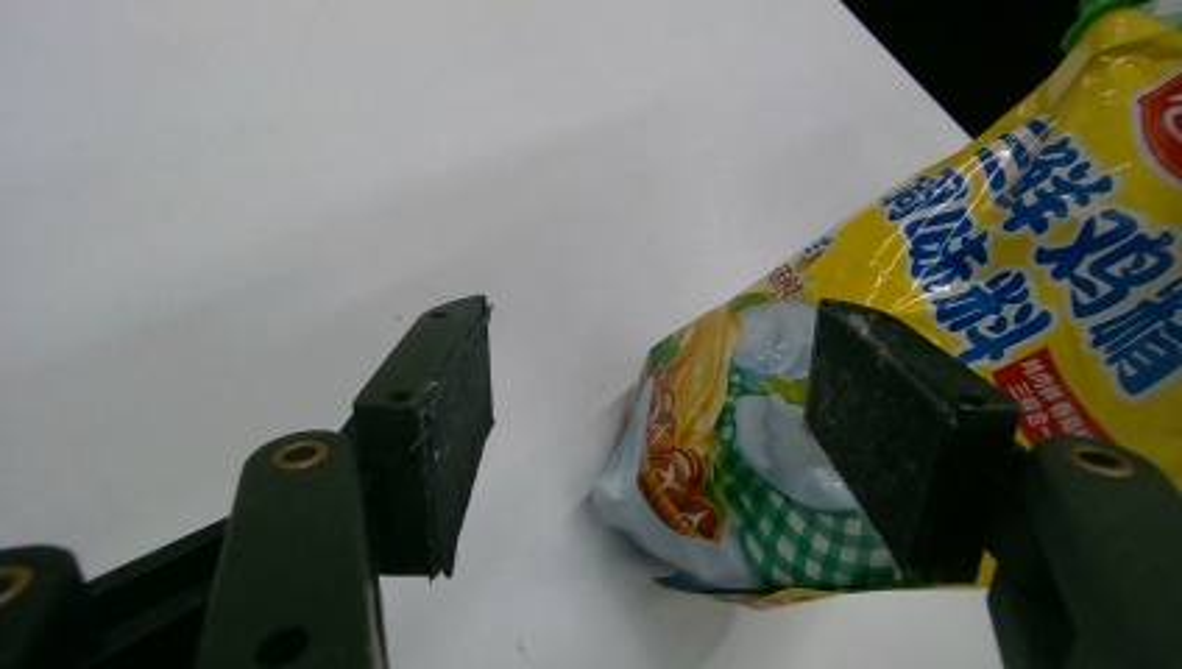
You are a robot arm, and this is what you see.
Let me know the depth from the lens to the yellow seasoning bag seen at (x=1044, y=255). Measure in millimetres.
Approximately 140 millimeters
